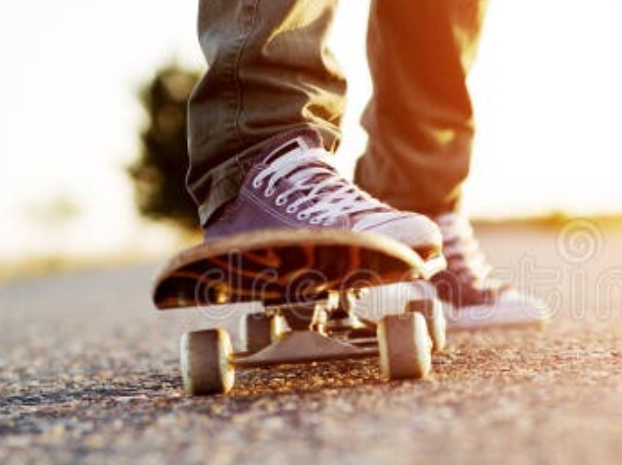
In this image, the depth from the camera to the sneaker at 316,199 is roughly 115.0 cm.
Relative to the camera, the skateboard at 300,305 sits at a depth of 120.5 cm.
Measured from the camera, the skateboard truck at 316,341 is 116.1 cm away.
